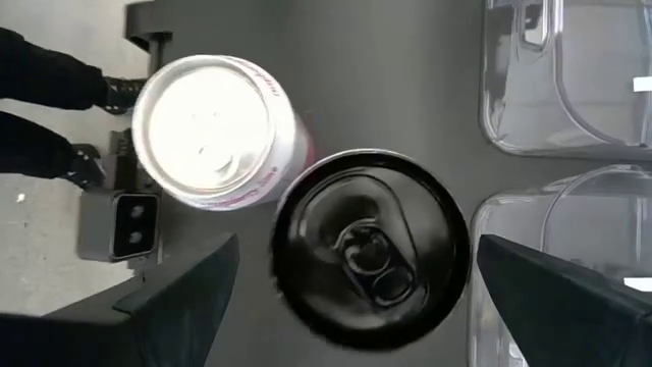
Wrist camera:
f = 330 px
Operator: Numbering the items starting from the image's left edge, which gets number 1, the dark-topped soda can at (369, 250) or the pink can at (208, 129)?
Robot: the pink can
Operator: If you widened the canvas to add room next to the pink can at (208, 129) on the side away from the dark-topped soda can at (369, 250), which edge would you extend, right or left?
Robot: left
